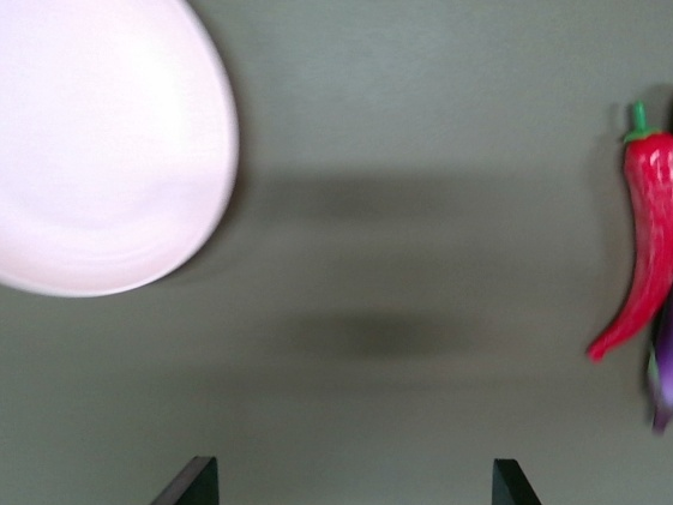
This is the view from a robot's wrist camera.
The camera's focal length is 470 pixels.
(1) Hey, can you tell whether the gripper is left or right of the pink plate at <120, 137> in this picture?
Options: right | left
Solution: right
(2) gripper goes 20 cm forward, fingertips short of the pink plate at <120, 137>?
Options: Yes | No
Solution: No
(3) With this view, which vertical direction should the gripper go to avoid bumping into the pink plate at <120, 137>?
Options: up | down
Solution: down
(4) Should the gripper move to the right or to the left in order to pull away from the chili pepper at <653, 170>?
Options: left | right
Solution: left
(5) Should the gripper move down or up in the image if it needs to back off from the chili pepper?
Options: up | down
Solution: down
